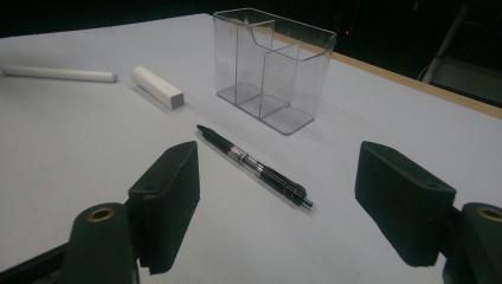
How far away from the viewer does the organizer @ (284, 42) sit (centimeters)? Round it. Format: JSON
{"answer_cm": 30}

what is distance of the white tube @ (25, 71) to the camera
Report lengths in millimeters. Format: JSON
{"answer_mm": 345}

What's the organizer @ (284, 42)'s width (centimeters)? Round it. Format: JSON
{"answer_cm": 13}

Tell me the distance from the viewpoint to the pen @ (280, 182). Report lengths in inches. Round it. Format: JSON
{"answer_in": 9}

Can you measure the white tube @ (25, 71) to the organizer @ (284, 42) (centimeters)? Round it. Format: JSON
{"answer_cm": 35}

